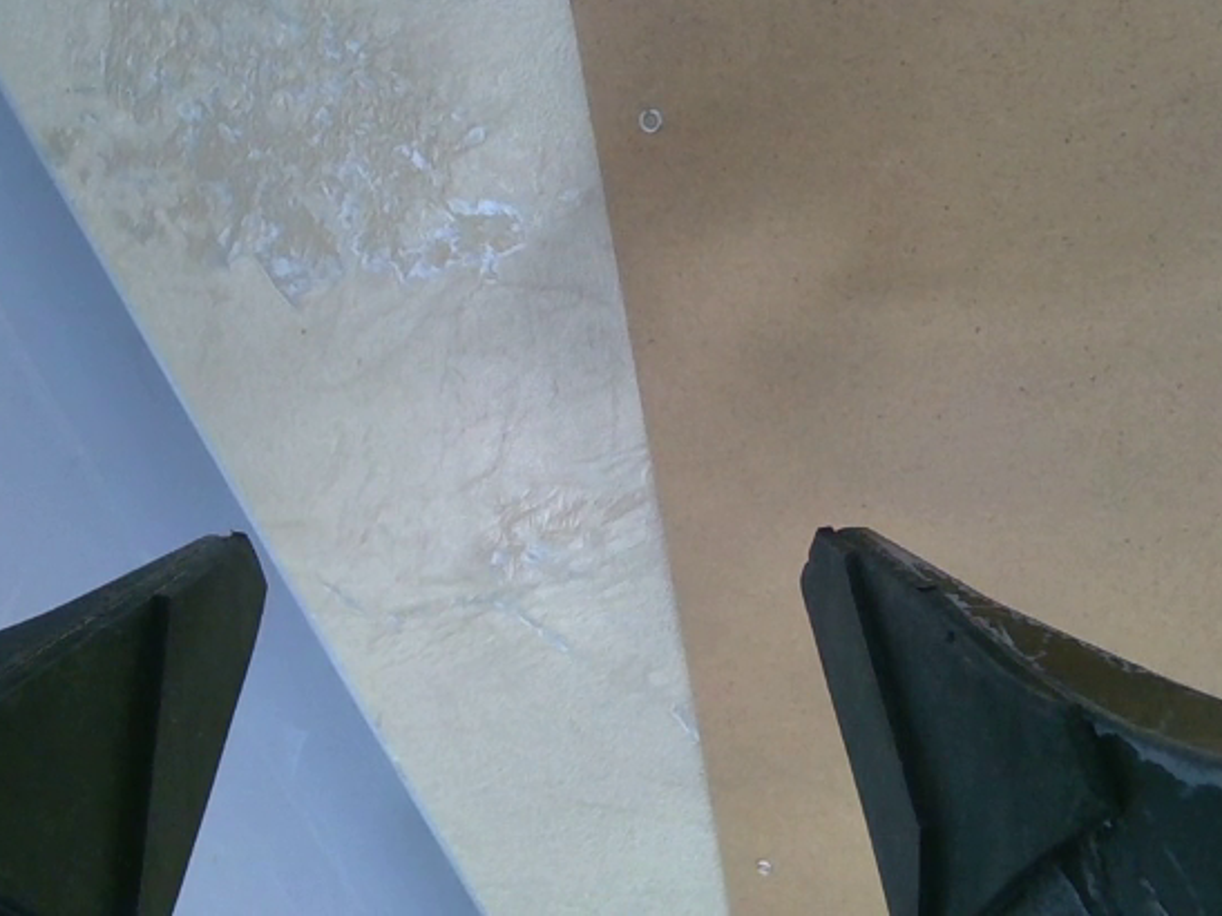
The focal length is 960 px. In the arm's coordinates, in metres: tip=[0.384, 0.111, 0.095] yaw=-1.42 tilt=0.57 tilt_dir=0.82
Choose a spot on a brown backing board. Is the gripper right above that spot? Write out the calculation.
Brown backing board: at (1064, 202)
Where the gripper would land: (681, 376)
Offset right in the picture ≈ 0.071 m
Offset up in the picture ≈ 0.045 m
Picture right, in the arm's axes = (cos(yaw), sin(yaw)) = (cos(-1.42), sin(-1.42)) = (0.150, -0.989)
Picture up, in the arm's axes = (-sin(yaw), cos(yaw)) = (0.989, 0.150)
Move = offset right × picture right + offset up × picture up = 0.071 × (0.150, -0.989) + 0.045 × (0.989, 0.150) = (0.055, -0.063) m
Goal = tip + move = (0.384, 0.111) + (0.055, -0.063) = (0.439, 0.048) m
Length of the move = √(0.055² + (-0.063)²) = 0.084 m
Lined up (within 0.02 m)? 0.084 ≥ 0.02, so no
